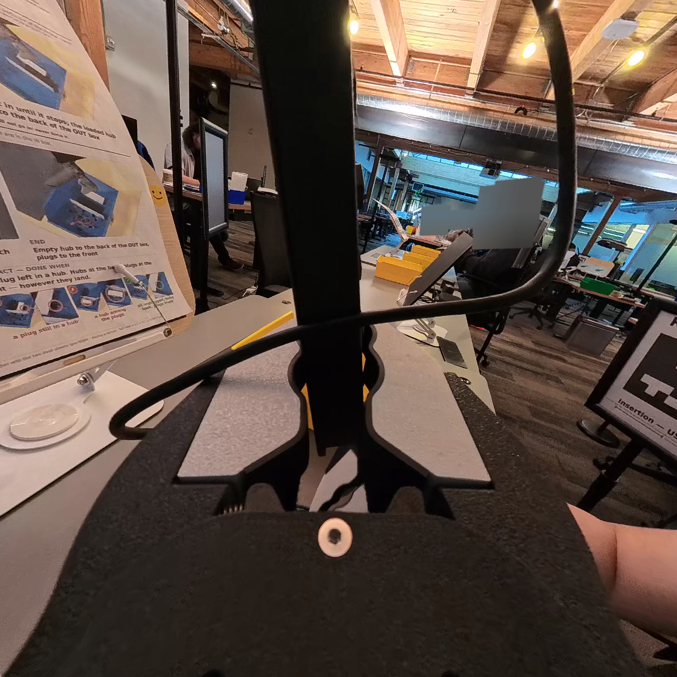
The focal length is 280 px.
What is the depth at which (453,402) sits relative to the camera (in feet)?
0.271

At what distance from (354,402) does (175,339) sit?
2.011ft

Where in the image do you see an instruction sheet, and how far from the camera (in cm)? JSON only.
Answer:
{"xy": [74, 220], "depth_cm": 29.1}

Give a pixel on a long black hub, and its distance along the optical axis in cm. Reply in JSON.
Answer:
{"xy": [312, 184], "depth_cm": 7.4}

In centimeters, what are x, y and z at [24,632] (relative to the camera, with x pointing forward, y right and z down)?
(21.6, -23.9, 22.4)

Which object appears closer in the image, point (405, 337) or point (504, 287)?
point (405, 337)

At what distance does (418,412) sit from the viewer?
0.258 ft

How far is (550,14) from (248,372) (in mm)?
137

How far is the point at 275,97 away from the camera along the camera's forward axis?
0.214ft

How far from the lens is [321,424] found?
0.113 metres

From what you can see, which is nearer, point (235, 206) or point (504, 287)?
point (504, 287)

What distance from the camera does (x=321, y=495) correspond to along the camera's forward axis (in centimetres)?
30.5

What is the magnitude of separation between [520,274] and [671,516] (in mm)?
1404

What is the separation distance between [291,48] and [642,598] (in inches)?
22.19

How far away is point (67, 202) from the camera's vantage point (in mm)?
286

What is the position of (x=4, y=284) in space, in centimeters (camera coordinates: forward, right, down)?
(24.5, -28.8, -4.6)

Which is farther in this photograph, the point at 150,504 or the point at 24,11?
the point at 24,11

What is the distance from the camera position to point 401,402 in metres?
0.082

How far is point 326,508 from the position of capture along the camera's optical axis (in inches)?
11.78
